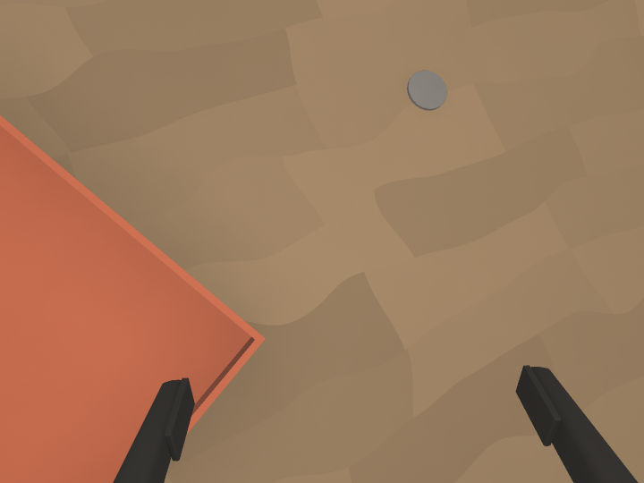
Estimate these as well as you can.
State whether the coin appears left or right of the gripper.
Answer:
Right
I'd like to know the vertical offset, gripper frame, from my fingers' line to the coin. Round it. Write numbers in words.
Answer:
Up: five centimetres
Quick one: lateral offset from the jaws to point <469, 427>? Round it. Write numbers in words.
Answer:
Right: six centimetres
